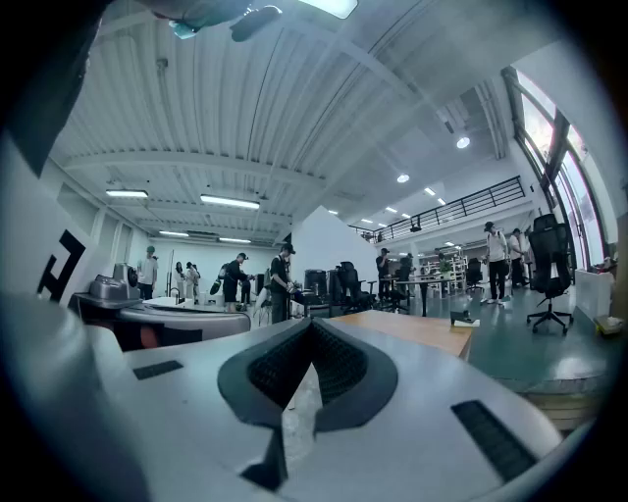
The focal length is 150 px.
Query: Need depth of pixel column 252, row 165 from the camera. Report lengths in centimetres.
Result: 207 centimetres
Query: At what distance from the camera does pixel column 321, row 142 appear in centimetres?
Result: 184 centimetres
Query: Find the real distance, not the image one, between pixel column 392, row 127 and pixel column 210, row 149. Report lengths in centimetres.
Result: 247 centimetres
Query: What depth would a depth sensor at the camera report for pixel column 210, row 149 in centimetres?
Result: 171 centimetres
Query: Taking depth into account, what's the distance between pixel column 321, row 142 and pixel column 316, row 179 in centimetres?
Result: 76 centimetres
Query: Give me the range from the camera to pixel column 316, row 179. Report lengths in centimetres.
Result: 256 centimetres
Query: Give an estimate of the distance between pixel column 194, row 182 and pixel column 291, row 310. Report lengths in centimetres.
Result: 349 centimetres
Query: What's the camera depth reading for pixel column 194, row 182 in centimetres?
Result: 240 centimetres
